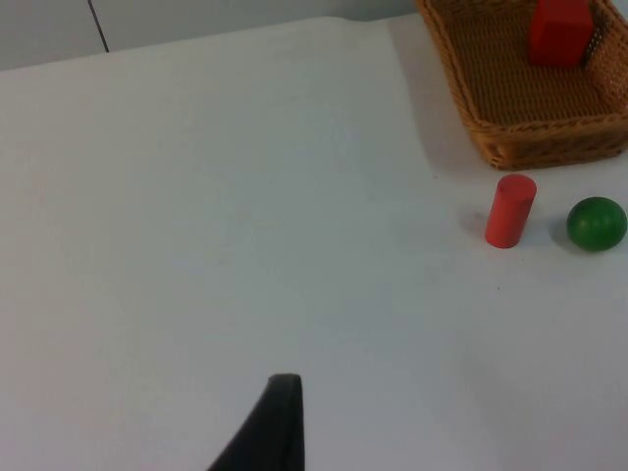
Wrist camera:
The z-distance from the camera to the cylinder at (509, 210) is 0.47 m.
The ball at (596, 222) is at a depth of 0.48 m.
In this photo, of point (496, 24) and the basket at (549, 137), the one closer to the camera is the basket at (549, 137).
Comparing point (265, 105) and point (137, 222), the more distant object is point (265, 105).
